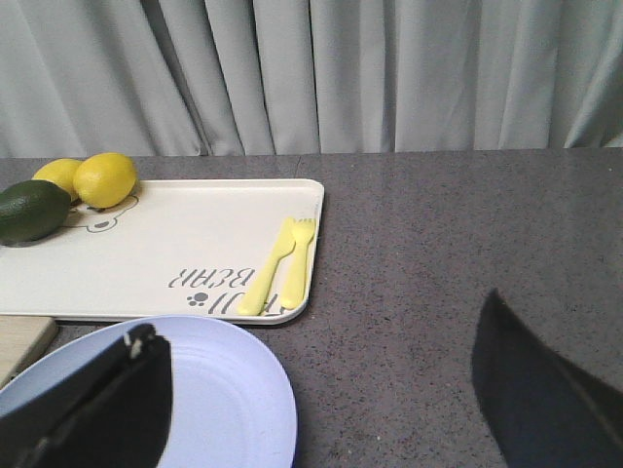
Aligning with the plate at pixel 235,409. Lateral correction? Vertical correction in millimeters? Reply in plain English.
To center the plate at pixel 235,409 on the tool axis, the gripper moves 58 mm to the left and 178 mm down.
